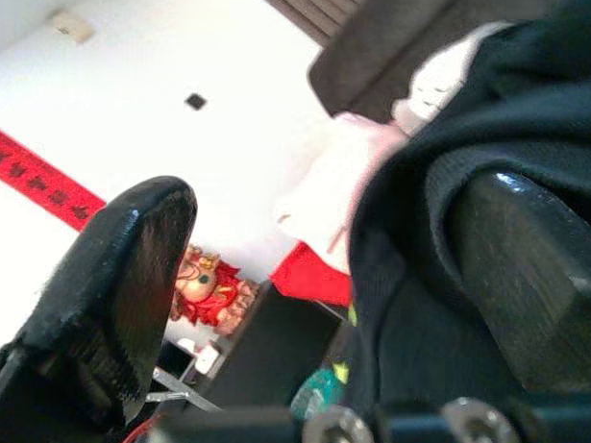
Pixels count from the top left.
Prompt: closer to camera: the point at 109,396 or the point at 182,253?
Response: The point at 109,396.

Prompt: Distance of the point at 104,221 from the lens in millimetres? No need to be exact. Say it as you would aloud.
Response: Sixty-eight millimetres.

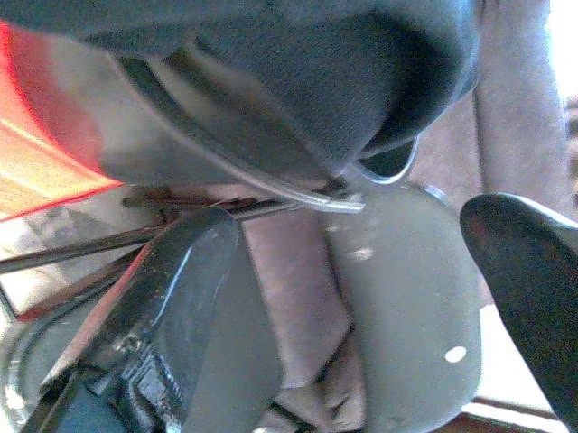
Prompt: closer to camera: the point at 446,372 or the point at 60,141?
Response: The point at 60,141.

Prompt: Distance of the point at 500,239 from the lens in millimetres? No need to be exact. Say it as you would aloud.
Response: Eighty-eight millimetres.

